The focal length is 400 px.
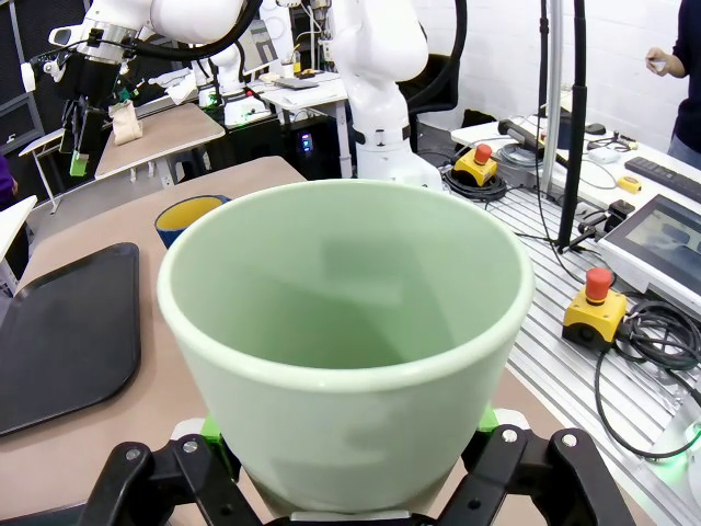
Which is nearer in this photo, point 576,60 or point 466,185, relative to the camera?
point 576,60

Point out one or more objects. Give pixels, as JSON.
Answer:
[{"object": "pale green tumbler", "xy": [345, 362]}]

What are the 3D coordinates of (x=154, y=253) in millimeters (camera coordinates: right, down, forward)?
(-303, -26, 568)

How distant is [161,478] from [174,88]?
3.69m

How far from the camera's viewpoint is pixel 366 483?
78 millimetres

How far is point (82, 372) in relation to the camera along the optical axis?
14.62 inches

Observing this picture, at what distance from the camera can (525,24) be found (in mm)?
2114

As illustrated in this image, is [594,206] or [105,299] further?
[594,206]

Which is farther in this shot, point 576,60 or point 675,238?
point 675,238

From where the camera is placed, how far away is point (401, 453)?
0.07m

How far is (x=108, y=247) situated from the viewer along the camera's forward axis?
1.888 ft

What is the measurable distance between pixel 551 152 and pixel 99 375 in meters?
0.93

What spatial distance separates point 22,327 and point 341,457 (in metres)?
0.62

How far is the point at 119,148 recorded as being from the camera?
1662 mm

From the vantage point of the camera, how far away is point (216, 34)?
436mm

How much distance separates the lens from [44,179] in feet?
10.26

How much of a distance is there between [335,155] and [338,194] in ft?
7.87

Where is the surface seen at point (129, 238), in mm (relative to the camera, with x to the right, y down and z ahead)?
(-389, -57, 629)
